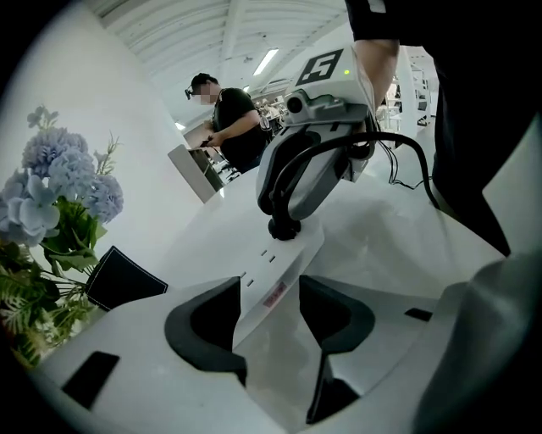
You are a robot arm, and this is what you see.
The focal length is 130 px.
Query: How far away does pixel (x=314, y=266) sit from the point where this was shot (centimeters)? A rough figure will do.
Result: 13 cm
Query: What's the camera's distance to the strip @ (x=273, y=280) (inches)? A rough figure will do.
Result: 4 in
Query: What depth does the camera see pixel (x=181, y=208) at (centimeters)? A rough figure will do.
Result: 60 cm
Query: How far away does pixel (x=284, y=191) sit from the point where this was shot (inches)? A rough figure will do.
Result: 4 in
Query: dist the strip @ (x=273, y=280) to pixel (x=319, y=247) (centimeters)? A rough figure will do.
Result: 7 cm
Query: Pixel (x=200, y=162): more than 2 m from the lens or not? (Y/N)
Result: N
